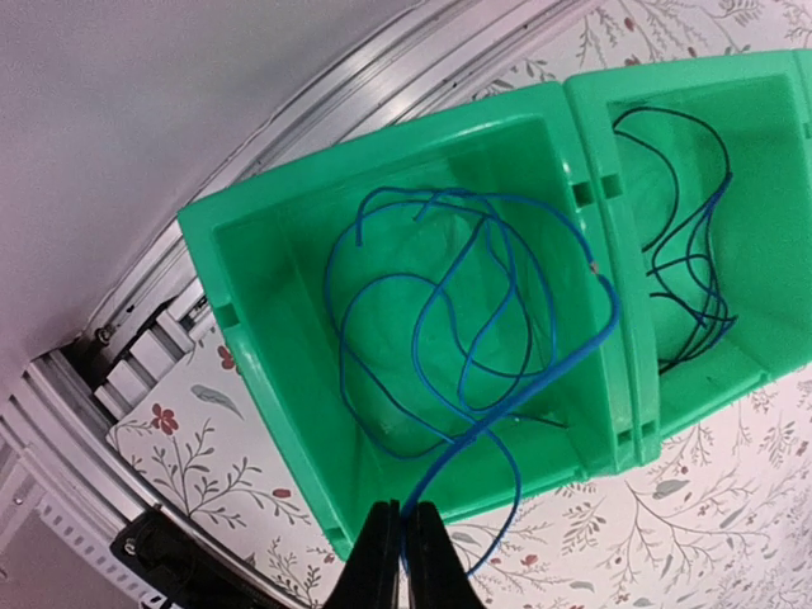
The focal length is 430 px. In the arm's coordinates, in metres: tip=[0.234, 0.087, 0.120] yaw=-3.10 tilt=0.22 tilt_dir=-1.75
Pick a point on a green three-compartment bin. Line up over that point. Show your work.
Green three-compartment bin: at (539, 142)
Where the gripper would land: (392, 351)
Offset right in the image ≈ 0.045 m
Offset up in the image ≈ 0.090 m
Image right, in the arm's axes = (cos(yaw), sin(yaw)) = (cos(-3.10), sin(-3.10)) = (-0.999, -0.042)
Image up, in the arm's axes = (-sin(yaw), cos(yaw)) = (0.042, -0.999)
Move = offset right × image right + offset up × image up = 0.045 × (-0.999, -0.042) + 0.090 × (0.042, -0.999) = (-0.041, -0.092) m
New position = tip + move = (0.234, 0.087) + (-0.041, -0.092) = (0.193, -0.005) m
Distance to move = √((-0.041)² + (-0.092)²) = 0.101 m
Lined up already (within 0.02 m)? 0.101 ≥ 0.02, so no
